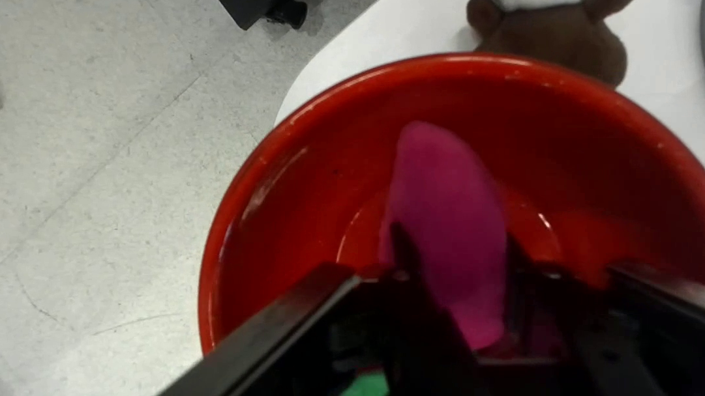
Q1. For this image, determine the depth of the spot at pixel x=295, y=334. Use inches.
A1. Around 3.8 inches.

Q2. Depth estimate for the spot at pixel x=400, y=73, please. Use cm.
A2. Depth: 13.6 centimetres.

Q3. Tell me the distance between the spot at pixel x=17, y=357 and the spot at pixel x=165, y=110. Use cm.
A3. I get 52.0 centimetres.

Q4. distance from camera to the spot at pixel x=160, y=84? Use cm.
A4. About 72.8 centimetres from the camera.

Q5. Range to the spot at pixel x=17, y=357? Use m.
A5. Close to 0.847 metres.

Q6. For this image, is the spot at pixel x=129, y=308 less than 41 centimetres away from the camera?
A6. No.

